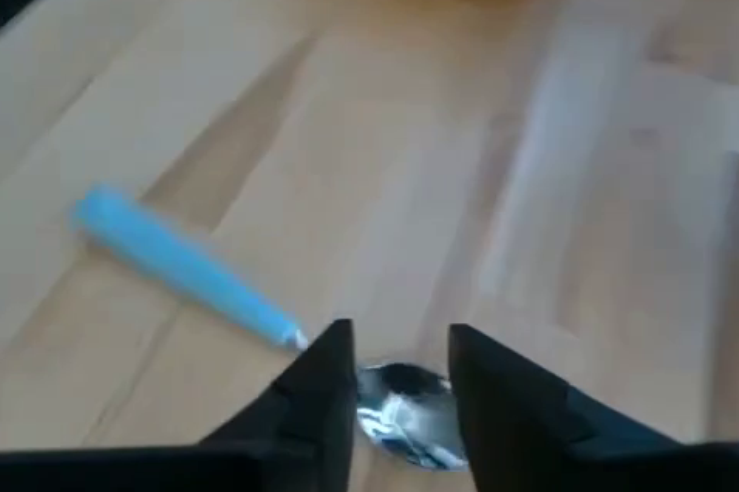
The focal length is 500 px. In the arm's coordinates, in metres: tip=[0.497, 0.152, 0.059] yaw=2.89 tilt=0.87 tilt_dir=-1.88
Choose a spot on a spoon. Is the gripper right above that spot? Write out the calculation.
Spoon: at (407, 407)
Going straight down, the gripper lands at: (387, 402)
Gap right in the image ≈ 0.007 m
Gap up in the image ≈ -0.001 m
Image right, in the arm's axes = (cos(yaw), sin(yaw)) = (cos(2.89), sin(2.89)) = (-0.969, 0.249)
Image up, in the arm's axes = (-sin(yaw), cos(yaw)) = (-0.249, -0.969)
Move = gap right × image right + gap up × image up = 0.007 × (-0.969, 0.249) + (-0.001) × (-0.249, -0.969) = (-0.007, 0.003) m
Target = tip + move = (0.497, 0.152) + (-0.007, 0.003) = (0.490, 0.155) m
Length of the move = √((-0.007)² + 0.003²) = 0.008 m
Lined up (within 0.02 m)? 0.008 < 0.02, so yes
